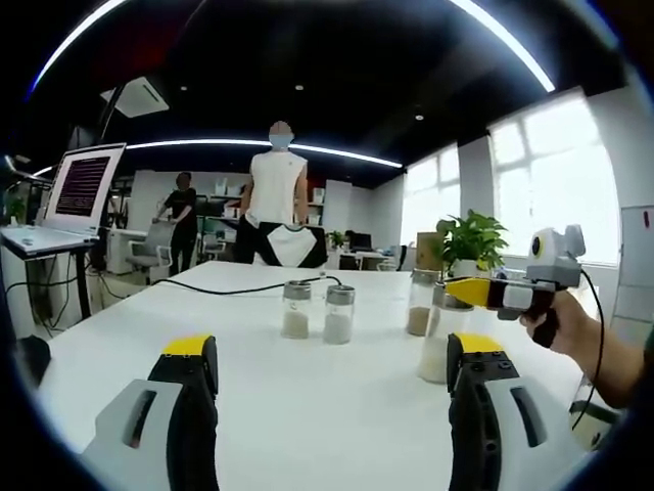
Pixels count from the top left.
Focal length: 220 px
closest between point x=398, y=158 and the white table seen at x=255, y=358 - the white table seen at x=255, y=358
closest between point x=238, y=327 and point x=182, y=361 - point x=182, y=361
closest between point x=191, y=306 and point x=405, y=188 - point x=191, y=306
